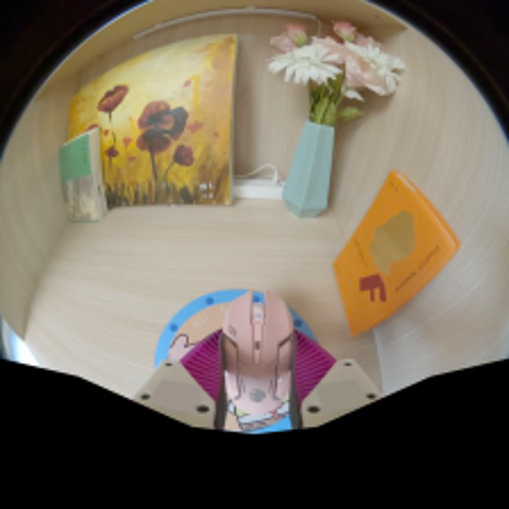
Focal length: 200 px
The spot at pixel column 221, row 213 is 0 in above the shelf.
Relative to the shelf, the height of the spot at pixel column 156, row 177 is 3 in.
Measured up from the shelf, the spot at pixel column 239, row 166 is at 2 in.
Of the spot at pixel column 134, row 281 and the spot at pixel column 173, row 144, the spot at pixel column 173, row 144 is higher.
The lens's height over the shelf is 10 in.
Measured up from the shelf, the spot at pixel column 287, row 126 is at 7 in.
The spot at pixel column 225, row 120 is 7 in above the shelf.
